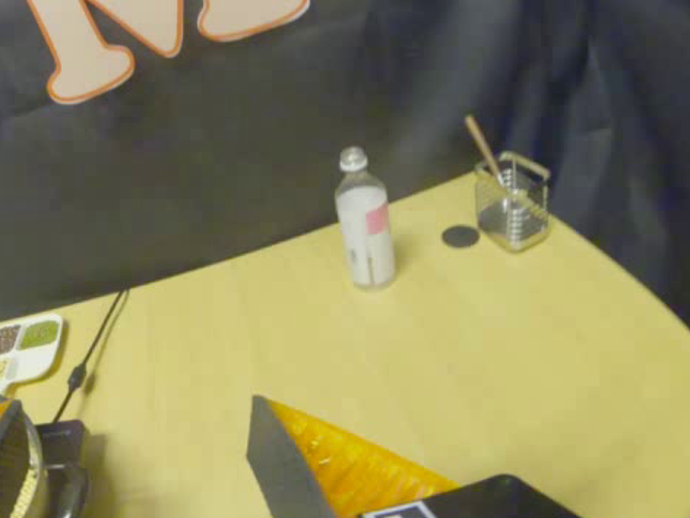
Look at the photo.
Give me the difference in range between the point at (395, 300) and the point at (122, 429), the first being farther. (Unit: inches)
5.4 inches
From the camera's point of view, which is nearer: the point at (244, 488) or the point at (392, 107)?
The point at (244, 488)
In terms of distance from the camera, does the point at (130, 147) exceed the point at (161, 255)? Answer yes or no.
No
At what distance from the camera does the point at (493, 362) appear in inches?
19.0 inches
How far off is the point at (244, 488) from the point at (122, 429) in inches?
6.8 inches
